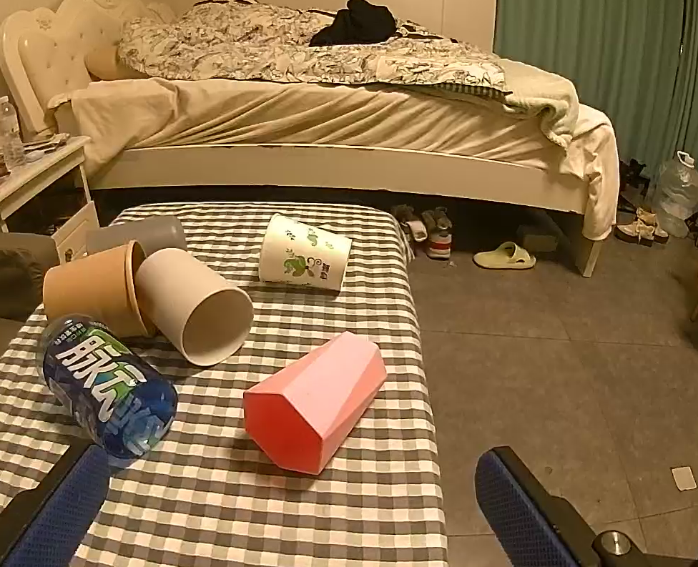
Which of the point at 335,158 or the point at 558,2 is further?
the point at 558,2

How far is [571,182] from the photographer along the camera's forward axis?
1288 millimetres

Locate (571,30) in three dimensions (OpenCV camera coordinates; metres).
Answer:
(1.488, -1.652, 2.262)

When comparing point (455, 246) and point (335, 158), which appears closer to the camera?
point (335, 158)

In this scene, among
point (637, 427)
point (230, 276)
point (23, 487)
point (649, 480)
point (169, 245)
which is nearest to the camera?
point (23, 487)

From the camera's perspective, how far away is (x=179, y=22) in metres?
1.589

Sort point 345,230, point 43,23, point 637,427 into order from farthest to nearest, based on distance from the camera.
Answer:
point 43,23
point 637,427
point 345,230

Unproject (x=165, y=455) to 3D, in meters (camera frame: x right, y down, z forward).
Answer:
(-0.124, 0.117, 0.267)

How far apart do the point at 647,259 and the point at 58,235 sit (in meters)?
2.302

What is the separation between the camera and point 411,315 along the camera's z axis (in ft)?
1.366

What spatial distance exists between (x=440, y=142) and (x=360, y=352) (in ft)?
3.656

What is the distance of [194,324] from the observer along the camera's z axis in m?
0.354

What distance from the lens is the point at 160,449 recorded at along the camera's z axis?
0.270m

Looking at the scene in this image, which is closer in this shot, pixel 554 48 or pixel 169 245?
pixel 169 245

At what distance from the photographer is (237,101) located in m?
1.213

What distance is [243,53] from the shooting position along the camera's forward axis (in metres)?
1.364

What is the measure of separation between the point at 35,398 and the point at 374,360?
278 millimetres

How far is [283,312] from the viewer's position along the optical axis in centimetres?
40.7

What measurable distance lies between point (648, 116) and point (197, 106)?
9.885 feet

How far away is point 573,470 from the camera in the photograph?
2.673 feet

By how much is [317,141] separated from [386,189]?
0.253m

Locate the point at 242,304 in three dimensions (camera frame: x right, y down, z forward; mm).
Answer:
(-85, 17, 349)

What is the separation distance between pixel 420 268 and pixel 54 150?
1.191 metres
